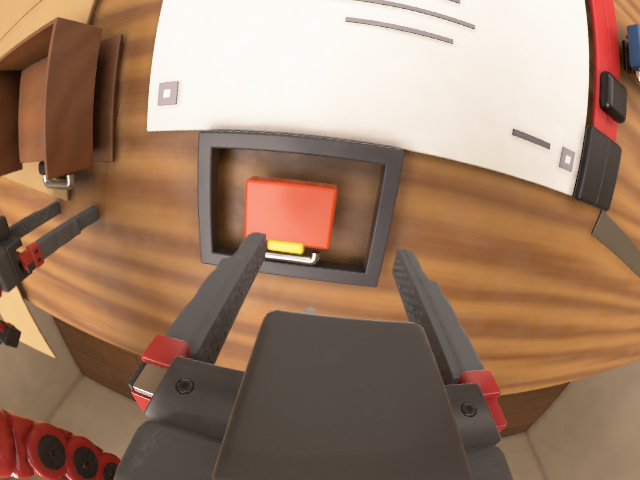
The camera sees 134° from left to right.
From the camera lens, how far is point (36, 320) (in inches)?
50.72

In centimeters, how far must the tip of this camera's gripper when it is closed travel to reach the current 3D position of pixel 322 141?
8.5

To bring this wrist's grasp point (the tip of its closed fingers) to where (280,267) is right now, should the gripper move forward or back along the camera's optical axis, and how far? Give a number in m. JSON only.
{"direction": "forward", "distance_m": 0.067}

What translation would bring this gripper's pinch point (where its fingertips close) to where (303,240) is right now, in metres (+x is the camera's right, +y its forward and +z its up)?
(-0.019, 0.045, 0.008)

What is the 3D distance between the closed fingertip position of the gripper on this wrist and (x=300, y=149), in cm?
8.4

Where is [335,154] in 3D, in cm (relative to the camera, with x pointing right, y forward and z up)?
(1.2, 19.7, 6.3)

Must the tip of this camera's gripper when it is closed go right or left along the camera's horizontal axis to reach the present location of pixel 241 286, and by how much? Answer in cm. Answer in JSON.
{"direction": "left", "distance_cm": 4.2}

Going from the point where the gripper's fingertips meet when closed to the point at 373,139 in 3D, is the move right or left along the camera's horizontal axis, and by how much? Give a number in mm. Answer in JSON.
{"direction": "right", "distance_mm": 36}

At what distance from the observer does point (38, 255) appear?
161mm

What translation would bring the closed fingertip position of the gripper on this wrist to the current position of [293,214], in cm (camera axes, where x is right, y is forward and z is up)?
(-2.7, 3.8, 2.8)

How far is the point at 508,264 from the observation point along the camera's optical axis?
9.70 inches

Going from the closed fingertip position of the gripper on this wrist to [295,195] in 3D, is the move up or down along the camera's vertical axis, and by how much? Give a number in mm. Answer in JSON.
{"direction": "up", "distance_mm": 41}

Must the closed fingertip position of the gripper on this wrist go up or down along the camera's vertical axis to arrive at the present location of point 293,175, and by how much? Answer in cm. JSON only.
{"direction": "up", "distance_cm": 6.3}

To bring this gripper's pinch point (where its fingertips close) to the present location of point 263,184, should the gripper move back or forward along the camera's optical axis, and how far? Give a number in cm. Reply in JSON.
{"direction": "forward", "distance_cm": 3.0}

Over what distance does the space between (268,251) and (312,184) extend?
0.219ft

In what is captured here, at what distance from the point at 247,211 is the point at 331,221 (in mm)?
66

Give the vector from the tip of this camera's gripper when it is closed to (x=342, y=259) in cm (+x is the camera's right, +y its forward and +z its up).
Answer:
(1.4, 8.7, -1.0)

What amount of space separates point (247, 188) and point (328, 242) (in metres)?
0.075

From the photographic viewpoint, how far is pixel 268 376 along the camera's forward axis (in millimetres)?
35

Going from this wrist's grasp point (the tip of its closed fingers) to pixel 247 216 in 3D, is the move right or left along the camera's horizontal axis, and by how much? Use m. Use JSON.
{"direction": "left", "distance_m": 0.063}
